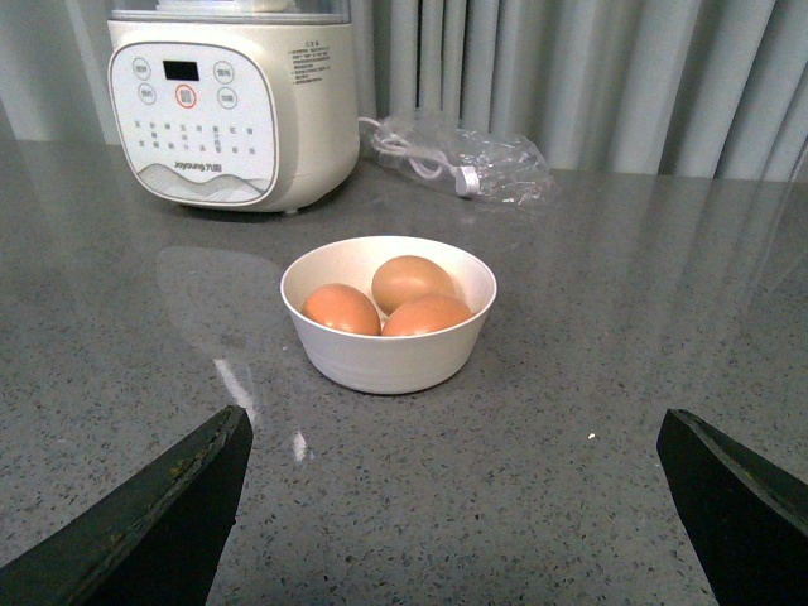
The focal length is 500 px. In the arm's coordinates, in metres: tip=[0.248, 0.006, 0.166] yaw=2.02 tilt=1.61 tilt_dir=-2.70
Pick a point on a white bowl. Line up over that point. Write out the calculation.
White bowl: at (374, 365)
Spot straight below the gripper: below the picture
Error right in the picture ≈ -0.026 m
Error up in the picture ≈ 0.127 m
Picture right, in the arm's axes = (cos(yaw), sin(yaw)) = (cos(2.02), sin(2.02)) = (-0.434, 0.901)
Picture up, in the arm's axes = (-sin(yaw), cos(yaw)) = (-0.901, -0.434)
Move = error right * picture right + error up * picture up = -0.026 * (-0.434, 0.901) + 0.127 * (-0.901, -0.434) = (-0.103, -0.079) m
Target = tip + move = (0.248, 0.006) + (-0.103, -0.079) = (0.145, -0.073) m
Length of the move = sqrt((-0.103)^2 + (-0.079)^2) = 0.130 m
Already lined up (within 0.02 m)? 0.130 >= 0.02, so no
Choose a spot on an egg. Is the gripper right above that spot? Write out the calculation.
Egg: at (344, 308)
Spot straight below the gripper: below the picture
Error right in the picture ≈ -0.042 m
Error up in the picture ≈ 0.157 m
Picture right, in the arm's axes = (cos(yaw), sin(yaw)) = (cos(2.02), sin(2.02)) = (-0.434, 0.901)
Picture up, in the arm's axes = (-sin(yaw), cos(yaw)) = (-0.901, -0.434)
Move = error right * picture right + error up * picture up = -0.042 * (-0.434, 0.901) + 0.157 * (-0.901, -0.434) = (-0.123, -0.106) m
Target = tip + move = (0.248, 0.006) + (-0.123, -0.106) = (0.125, -0.100) m
Length of the move = sqrt((-0.123)^2 + (-0.106)^2) = 0.162 m
Lined up (within 0.02 m)? 0.162 >= 0.02, so no
